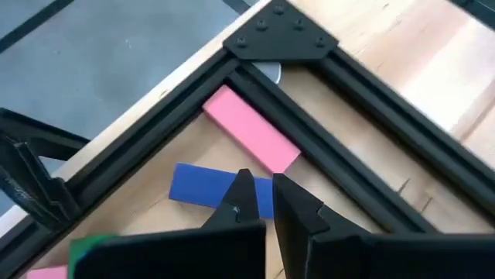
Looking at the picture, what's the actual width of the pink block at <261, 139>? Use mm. 24 mm
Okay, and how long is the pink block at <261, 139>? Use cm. 7.3 cm
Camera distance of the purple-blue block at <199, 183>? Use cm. 16.2 cm
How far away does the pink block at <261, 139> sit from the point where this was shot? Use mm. 173 mm
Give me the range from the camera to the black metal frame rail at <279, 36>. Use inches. 7.3 in
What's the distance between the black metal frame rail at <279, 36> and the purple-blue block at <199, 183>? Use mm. 120 mm
